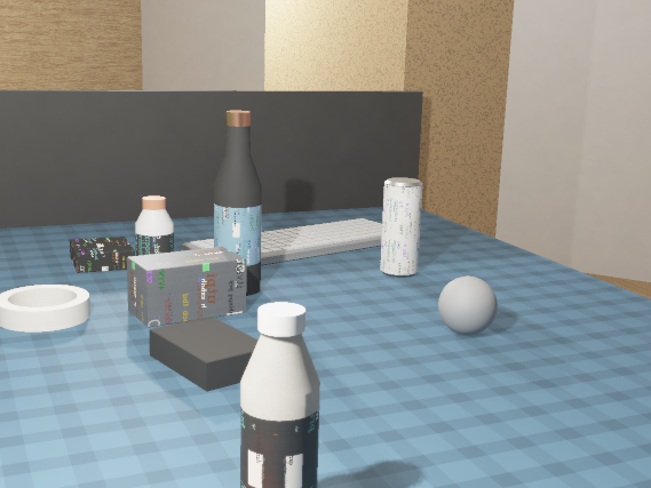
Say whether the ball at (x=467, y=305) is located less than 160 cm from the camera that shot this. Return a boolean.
true
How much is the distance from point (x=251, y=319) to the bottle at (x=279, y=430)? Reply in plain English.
Around 49.0 cm, point to point.
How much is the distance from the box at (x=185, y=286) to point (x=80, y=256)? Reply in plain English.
Just about 26.0 cm.
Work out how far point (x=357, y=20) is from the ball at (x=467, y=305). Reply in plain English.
That's roughly 113.7 cm.
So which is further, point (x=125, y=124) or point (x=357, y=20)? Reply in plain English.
Point (x=357, y=20) is further away.
